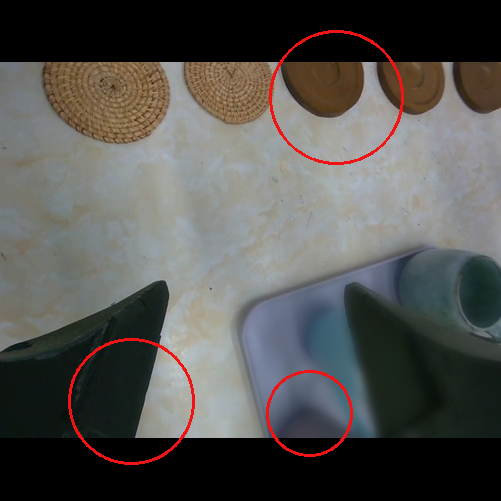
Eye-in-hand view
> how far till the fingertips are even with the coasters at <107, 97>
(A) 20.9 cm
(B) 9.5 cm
A
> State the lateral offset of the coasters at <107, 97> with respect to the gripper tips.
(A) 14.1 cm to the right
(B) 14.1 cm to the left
B
